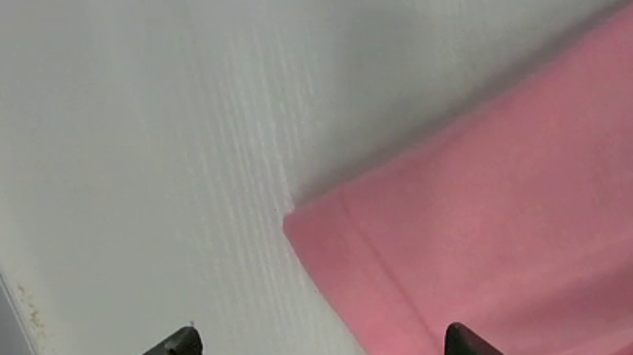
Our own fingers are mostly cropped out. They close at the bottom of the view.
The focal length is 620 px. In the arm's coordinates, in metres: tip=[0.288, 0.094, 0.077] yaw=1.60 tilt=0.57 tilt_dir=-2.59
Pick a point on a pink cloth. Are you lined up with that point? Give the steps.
Pink cloth: at (613, 220)
Spot straight below the gripper: (378, 243)
Gap right in the picture ≈ 0.070 m
Gap up in the picture ≈ 0.015 m
Picture right, in the arm's axes = (cos(yaw), sin(yaw)) = (cos(1.60), sin(1.60)) = (-0.029, 1.000)
Picture up, in the arm's axes = (-sin(yaw), cos(yaw)) = (-1.000, -0.029)
Move = gap right × picture right + gap up × picture up = 0.070 × (-0.029, 1.000) + 0.015 × (-1.000, -0.029) = (-0.017, 0.070) m
New position = tip + move = (0.288, 0.094) + (-0.017, 0.070) = (0.271, 0.164) m
Length of the move = √((-0.017)² + 0.070²) = 0.072 m
Lined up (within 0.02 m)? 0.072 ≥ 0.02, so no
